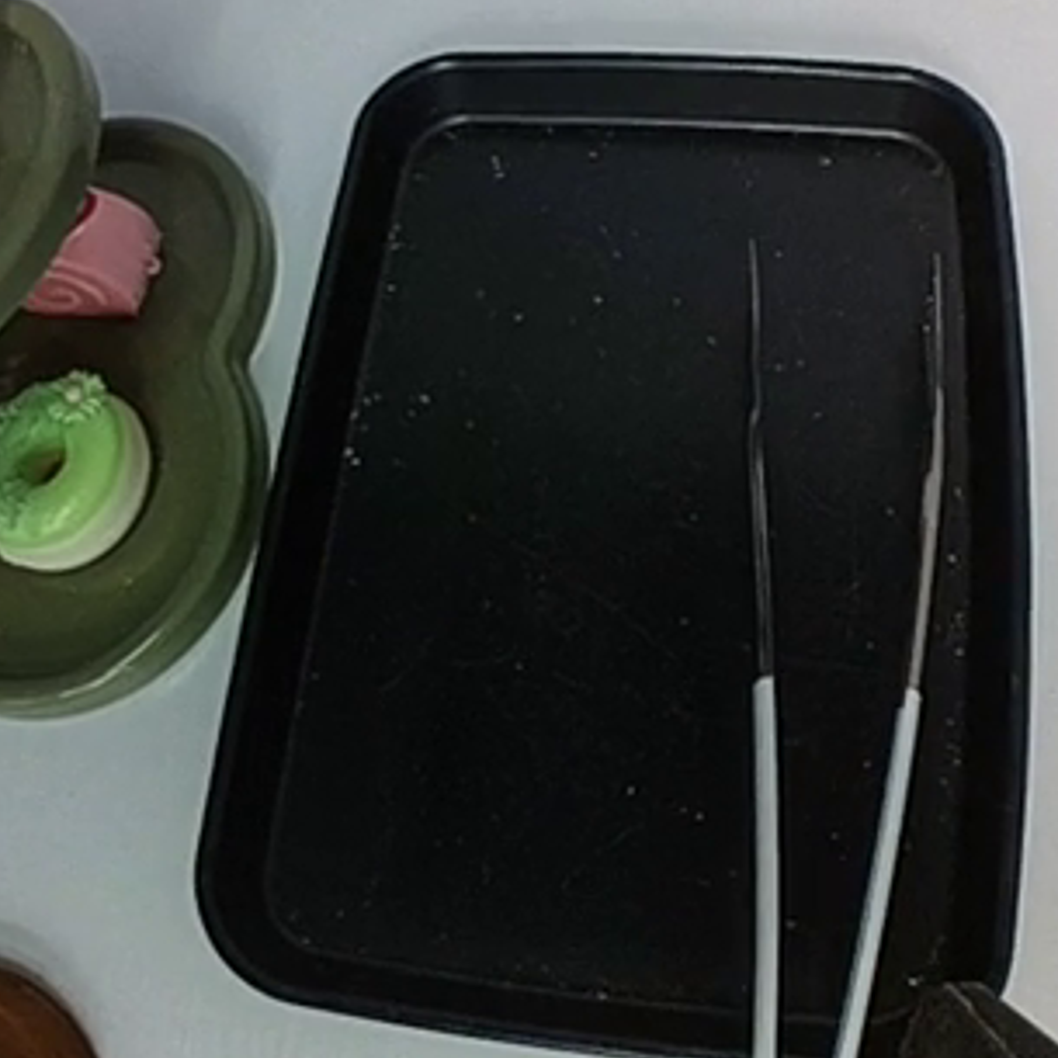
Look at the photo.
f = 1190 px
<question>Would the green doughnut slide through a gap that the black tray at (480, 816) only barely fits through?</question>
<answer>Yes.</answer>
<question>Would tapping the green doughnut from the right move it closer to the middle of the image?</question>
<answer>No.</answer>
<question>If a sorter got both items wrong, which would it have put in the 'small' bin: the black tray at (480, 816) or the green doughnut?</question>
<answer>The black tray.</answer>
